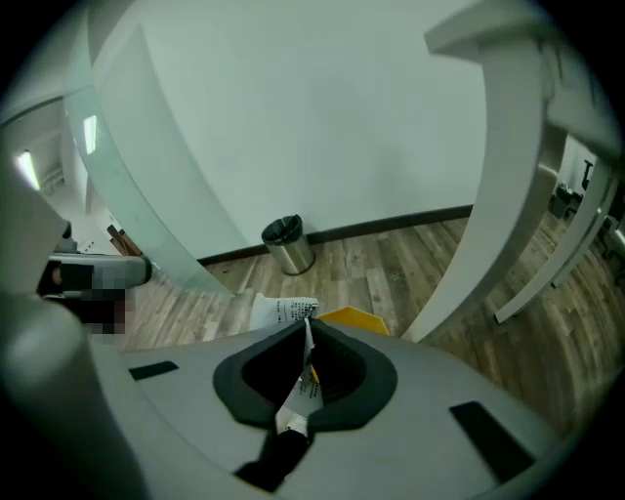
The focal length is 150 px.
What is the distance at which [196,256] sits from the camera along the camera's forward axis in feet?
4.25

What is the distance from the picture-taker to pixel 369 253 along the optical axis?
85.5 cm

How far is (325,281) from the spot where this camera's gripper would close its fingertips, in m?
0.72

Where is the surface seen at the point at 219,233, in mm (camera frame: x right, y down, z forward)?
(-753, -105, 1083)

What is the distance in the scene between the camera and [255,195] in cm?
86.4

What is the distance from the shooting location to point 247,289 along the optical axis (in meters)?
0.93

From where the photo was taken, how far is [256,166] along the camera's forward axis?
74.6cm

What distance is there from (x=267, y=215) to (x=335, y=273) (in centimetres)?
58.1

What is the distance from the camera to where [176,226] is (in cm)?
106.1

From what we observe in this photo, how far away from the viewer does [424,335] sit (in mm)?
243

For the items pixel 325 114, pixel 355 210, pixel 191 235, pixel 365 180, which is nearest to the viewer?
pixel 325 114

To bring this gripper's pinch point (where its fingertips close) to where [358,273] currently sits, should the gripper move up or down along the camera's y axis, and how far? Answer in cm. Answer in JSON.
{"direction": "down", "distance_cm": 9.6}

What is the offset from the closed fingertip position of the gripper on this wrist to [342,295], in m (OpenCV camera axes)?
(0.161, 0.194, 0.612)

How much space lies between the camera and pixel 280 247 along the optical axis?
76.7 cm

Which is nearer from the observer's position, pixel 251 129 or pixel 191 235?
pixel 251 129

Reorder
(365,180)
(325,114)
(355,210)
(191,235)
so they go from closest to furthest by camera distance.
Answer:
(325,114) → (365,180) → (355,210) → (191,235)

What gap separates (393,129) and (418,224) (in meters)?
0.63

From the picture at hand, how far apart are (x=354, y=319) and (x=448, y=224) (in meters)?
0.99

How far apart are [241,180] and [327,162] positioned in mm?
517

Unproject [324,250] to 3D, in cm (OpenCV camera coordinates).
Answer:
(8.7, 2.5, 98.9)

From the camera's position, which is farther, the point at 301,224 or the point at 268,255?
the point at 268,255

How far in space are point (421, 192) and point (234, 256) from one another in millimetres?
1477

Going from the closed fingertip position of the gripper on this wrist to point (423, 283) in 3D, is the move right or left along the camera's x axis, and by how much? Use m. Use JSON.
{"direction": "right", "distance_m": 0.555}

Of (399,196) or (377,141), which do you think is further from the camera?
(399,196)

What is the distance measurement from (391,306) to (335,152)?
793 mm

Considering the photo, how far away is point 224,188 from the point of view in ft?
2.75

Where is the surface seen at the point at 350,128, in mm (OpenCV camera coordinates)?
(184, -571, 587)
